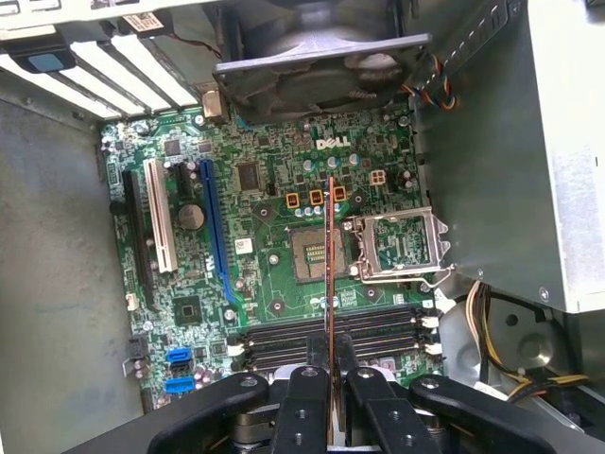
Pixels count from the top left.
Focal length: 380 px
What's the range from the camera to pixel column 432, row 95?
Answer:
around 9.5 in
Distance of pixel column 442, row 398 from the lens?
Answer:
around 3.9 in
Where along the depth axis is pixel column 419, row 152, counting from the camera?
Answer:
around 11.9 in
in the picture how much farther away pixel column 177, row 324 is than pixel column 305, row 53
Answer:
around 5.8 in
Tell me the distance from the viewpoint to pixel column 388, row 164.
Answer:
around 11.5 in
